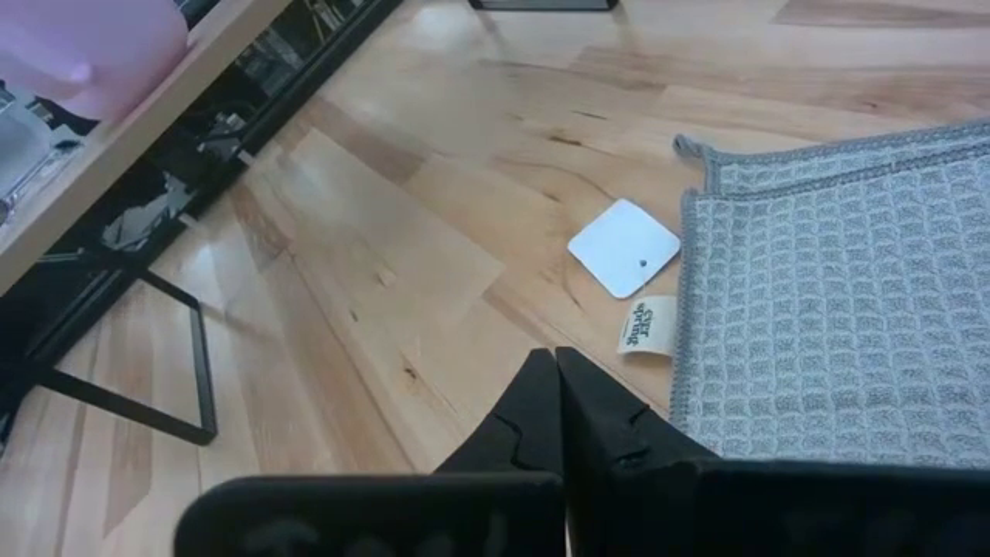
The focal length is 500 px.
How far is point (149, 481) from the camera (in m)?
0.340
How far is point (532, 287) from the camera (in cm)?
24.1
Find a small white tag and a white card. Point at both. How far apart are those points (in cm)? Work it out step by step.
Small white tag: pixel (652, 319), depth ≈ 18.8 cm
White card: pixel (624, 246), depth ≈ 22.3 cm
Gap in the image plane ≈ 3.0 cm
Depth gap = 22.3 - 18.8 = 3.5 cm
Straight-line distance = sqrt(gap in the image plane^2 + depth gap^2) = sqrt(3.0^2 + 3.5^2) = 4.6 cm
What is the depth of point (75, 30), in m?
0.244
